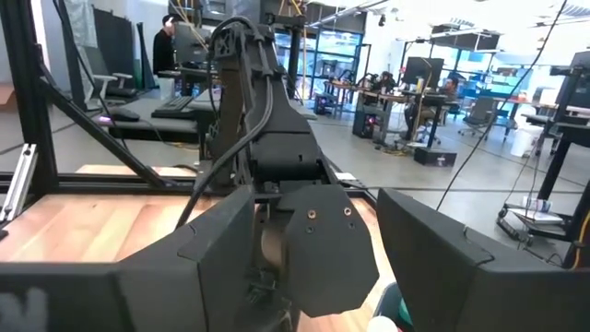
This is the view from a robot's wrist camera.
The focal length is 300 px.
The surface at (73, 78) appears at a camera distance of 3.73 metres.
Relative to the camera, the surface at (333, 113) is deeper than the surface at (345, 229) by 5.80 metres.
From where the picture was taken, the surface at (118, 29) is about 3.86 metres away.
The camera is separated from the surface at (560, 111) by 2.16 metres.
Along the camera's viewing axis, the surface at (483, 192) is 3.32 metres out.
